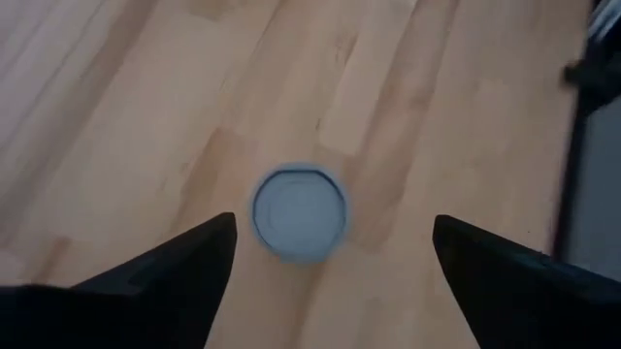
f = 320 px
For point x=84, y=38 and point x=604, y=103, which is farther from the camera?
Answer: It's point x=604, y=103.
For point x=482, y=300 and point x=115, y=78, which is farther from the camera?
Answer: It's point x=115, y=78.
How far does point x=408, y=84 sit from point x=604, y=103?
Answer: roughly 9.1 in
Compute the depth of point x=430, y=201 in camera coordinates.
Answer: Estimated at 12.0 in.
